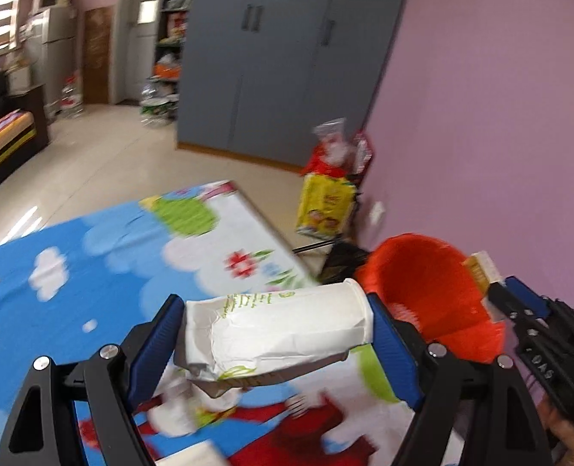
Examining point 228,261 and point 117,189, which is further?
point 117,189

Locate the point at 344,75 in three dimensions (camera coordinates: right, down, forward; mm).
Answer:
(342, -913, 1312)

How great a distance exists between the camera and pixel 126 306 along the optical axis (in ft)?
0.809

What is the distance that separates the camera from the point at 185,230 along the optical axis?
1.151ft

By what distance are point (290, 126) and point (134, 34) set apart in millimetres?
2284

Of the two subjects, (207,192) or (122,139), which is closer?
(207,192)

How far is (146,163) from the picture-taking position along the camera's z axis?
150.9cm

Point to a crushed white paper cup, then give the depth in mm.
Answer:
[288, 324], 102 mm

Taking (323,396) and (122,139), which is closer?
(323,396)

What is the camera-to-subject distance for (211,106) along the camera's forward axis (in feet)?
4.841

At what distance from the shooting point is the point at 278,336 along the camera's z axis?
99mm

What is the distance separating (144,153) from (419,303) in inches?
72.38

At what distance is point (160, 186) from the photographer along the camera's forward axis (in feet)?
4.525

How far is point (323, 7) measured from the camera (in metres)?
1.040

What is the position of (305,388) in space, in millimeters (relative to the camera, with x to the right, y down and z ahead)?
(20, 156, 232)

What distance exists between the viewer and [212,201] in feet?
1.346

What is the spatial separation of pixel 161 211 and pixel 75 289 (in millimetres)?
177

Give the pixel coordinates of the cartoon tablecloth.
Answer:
[39, 290]

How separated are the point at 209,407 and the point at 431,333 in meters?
0.451

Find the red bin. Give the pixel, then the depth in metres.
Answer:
(425, 286), 0.455 metres
